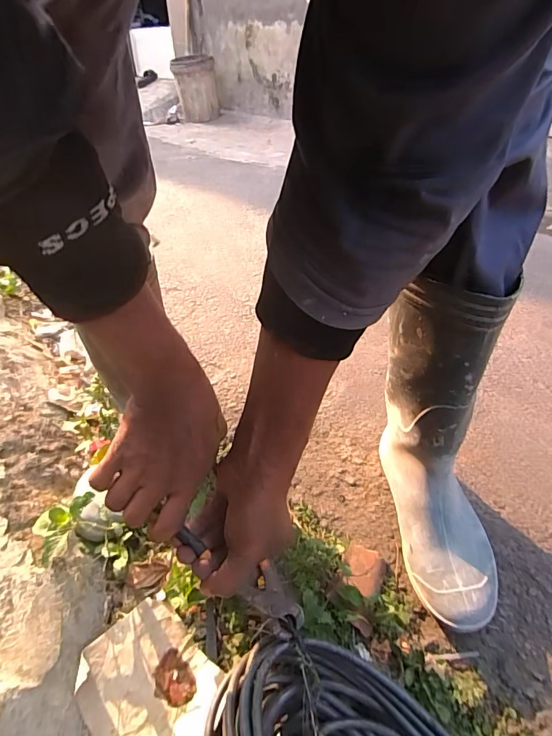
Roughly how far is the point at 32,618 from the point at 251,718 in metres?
0.26

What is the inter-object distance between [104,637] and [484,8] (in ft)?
1.93

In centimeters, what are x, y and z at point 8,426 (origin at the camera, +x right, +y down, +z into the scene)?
(-41.2, 9.0, 65.3)

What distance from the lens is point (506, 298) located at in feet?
1.06

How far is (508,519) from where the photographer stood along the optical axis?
52.9 centimetres

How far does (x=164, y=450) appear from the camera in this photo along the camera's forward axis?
1.191 feet

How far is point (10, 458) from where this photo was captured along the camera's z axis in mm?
603

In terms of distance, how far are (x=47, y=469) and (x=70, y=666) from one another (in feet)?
0.90

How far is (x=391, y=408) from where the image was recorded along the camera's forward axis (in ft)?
1.72

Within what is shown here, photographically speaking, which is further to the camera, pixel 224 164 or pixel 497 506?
pixel 224 164

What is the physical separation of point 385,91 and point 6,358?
0.86 metres

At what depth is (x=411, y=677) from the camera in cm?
41.8

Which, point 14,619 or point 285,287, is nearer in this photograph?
point 285,287

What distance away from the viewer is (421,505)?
48.0 centimetres

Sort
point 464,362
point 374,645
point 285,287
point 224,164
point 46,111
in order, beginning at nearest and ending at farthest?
1. point 46,111
2. point 285,287
3. point 464,362
4. point 374,645
5. point 224,164

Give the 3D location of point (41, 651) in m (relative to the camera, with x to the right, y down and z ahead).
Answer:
(-0.234, 0.284, 0.424)

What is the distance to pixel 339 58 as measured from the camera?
0.19 meters

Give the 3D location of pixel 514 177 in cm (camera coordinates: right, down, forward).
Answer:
(15.8, -12.6, 28.0)

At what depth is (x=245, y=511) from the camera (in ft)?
1.17

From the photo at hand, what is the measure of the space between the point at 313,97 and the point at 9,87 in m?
0.15

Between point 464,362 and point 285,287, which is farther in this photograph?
point 464,362

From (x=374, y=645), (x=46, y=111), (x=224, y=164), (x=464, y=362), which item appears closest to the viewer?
(x=46, y=111)

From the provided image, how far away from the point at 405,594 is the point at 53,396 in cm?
67.2
